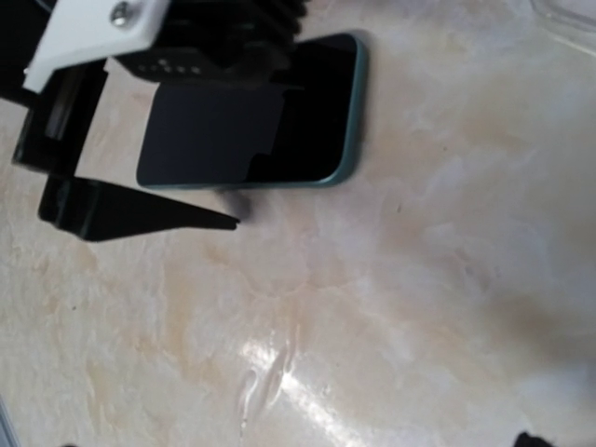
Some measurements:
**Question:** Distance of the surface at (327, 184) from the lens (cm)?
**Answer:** 19.9 cm

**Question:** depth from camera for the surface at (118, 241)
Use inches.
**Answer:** 11.6 in

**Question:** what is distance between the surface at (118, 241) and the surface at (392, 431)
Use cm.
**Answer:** 20.7 cm

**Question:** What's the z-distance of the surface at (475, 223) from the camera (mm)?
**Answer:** 163 mm

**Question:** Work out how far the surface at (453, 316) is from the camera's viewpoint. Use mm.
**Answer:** 162 mm

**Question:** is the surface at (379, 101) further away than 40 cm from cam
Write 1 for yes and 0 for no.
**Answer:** 0

